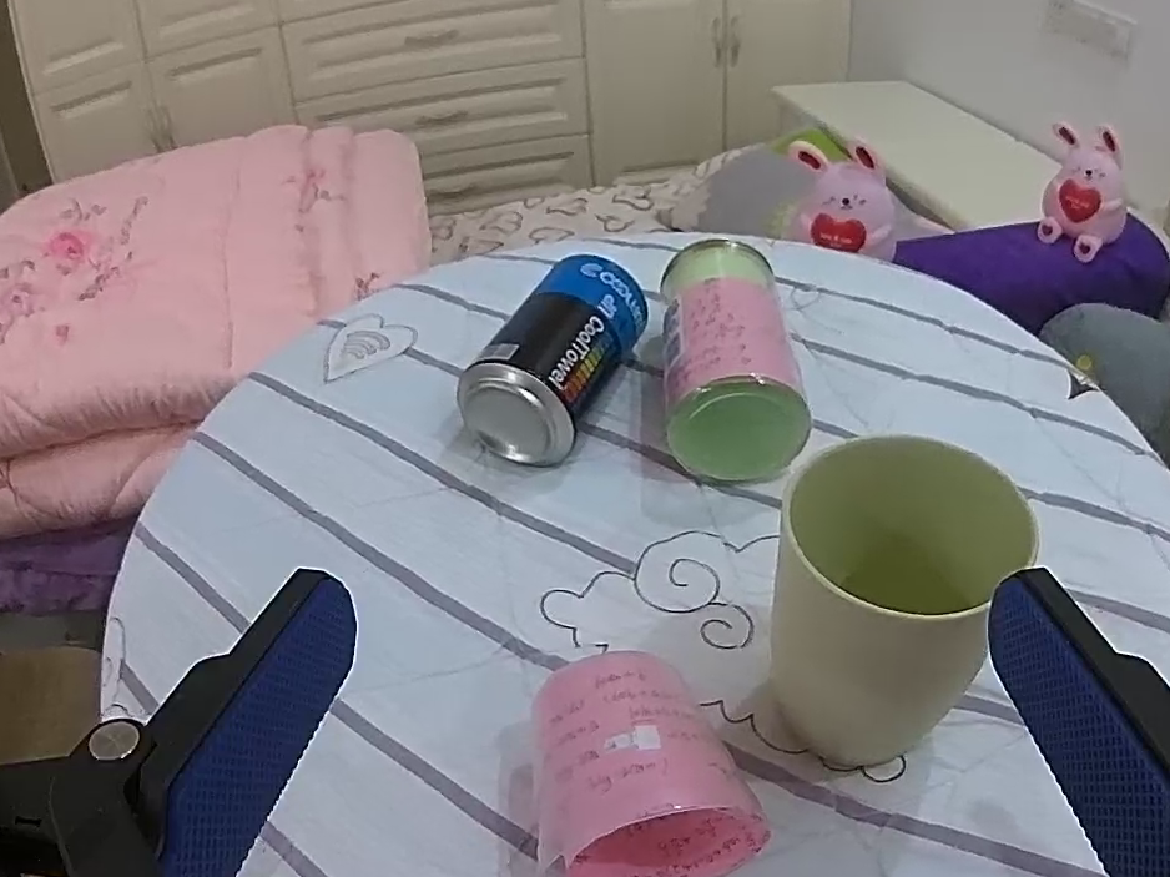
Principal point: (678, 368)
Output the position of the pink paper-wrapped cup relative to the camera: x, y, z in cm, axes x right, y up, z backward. (-0.7, -11.4, -18.3)
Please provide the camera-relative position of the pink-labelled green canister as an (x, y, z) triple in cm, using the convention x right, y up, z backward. (2.7, -0.4, -33.7)
